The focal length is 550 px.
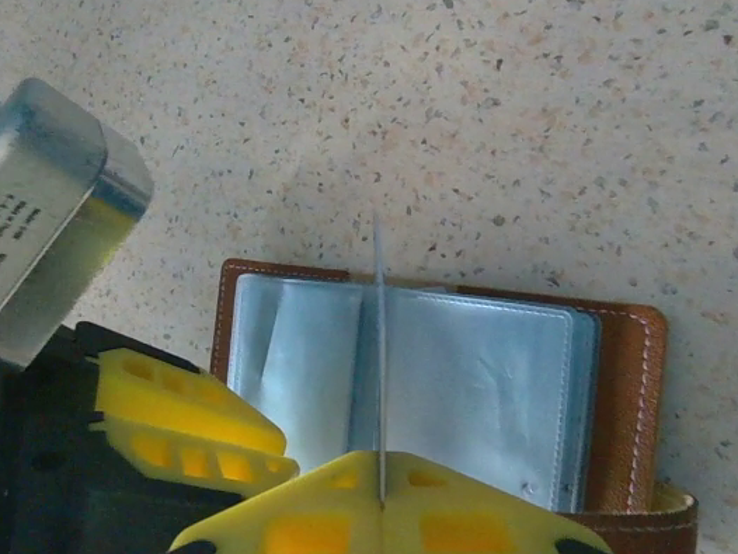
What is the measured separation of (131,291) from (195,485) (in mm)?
156

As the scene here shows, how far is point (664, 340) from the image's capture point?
0.14m

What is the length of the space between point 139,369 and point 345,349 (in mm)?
63

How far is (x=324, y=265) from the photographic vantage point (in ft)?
0.65

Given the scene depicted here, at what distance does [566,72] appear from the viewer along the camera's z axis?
15.7cm

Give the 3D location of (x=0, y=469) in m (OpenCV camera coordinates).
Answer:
(-0.070, 0.037, 0.105)

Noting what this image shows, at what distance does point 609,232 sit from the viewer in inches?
5.88

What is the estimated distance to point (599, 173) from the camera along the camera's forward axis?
15.1 centimetres

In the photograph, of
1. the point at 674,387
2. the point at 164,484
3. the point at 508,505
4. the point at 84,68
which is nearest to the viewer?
the point at 508,505

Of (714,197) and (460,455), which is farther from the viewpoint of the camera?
(460,455)

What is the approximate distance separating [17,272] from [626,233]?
0.14 meters

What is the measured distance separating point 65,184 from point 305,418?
12.1 cm

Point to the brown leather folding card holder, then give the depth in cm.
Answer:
(500, 389), 15.2 cm

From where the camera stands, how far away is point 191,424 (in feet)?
0.51

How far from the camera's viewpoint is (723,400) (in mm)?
134

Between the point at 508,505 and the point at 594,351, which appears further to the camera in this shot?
the point at 594,351

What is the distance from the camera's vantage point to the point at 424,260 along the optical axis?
0.585 ft

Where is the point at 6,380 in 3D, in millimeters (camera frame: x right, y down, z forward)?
(-80, 23, 122)
